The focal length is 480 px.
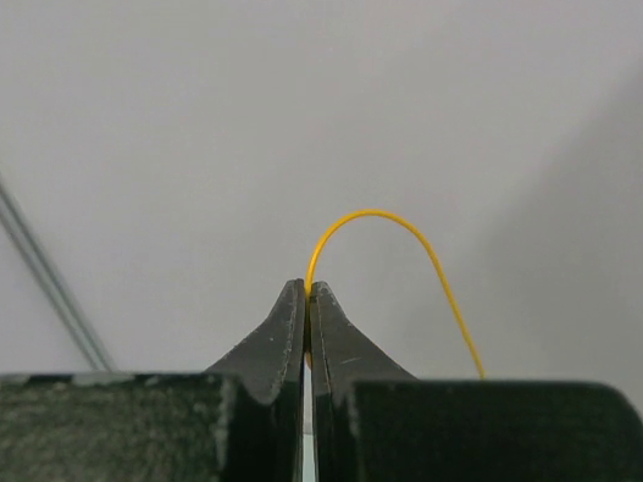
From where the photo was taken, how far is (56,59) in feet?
2.10

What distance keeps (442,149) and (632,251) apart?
0.25 meters

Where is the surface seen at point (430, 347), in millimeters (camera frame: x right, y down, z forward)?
(161, 157, 711)

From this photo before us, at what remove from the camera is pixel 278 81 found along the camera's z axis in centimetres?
56.7

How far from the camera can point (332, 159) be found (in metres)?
0.59

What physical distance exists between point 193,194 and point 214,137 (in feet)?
0.33

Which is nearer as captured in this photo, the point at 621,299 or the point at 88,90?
the point at 621,299

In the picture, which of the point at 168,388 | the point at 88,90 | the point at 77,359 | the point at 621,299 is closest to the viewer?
the point at 168,388

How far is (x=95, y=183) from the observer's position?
2.410ft

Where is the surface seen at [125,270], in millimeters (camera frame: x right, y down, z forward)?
(-342, 51, 821)

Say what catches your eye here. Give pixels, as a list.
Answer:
- thin orange cable (386, 215)

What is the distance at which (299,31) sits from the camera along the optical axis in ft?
1.74

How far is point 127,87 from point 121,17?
0.09 meters

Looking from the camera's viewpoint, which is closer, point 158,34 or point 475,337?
point 158,34

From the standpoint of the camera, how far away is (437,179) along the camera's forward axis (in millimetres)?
568

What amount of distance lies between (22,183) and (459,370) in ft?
2.52

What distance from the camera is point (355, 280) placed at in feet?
2.24

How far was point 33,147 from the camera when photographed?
73.4cm
